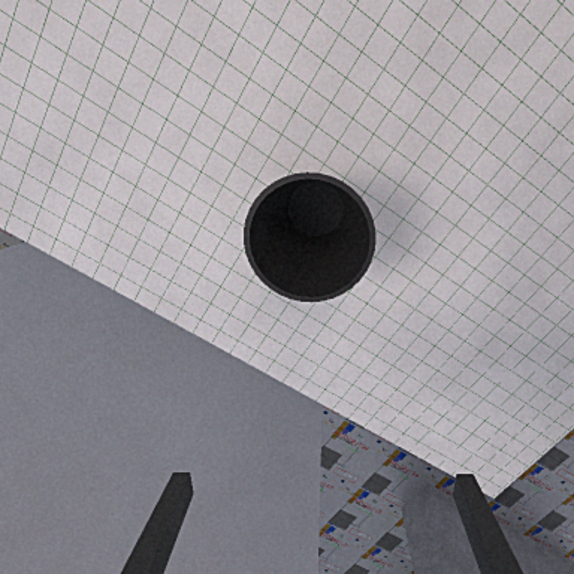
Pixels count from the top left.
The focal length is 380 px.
up/down move to align with the cup (tool frame) (inches; use signs: + is up)	1.6
the cup side relative to gripper (left/right)	left
jaw tips to the cup forward along the approach axis (inches)	7.4
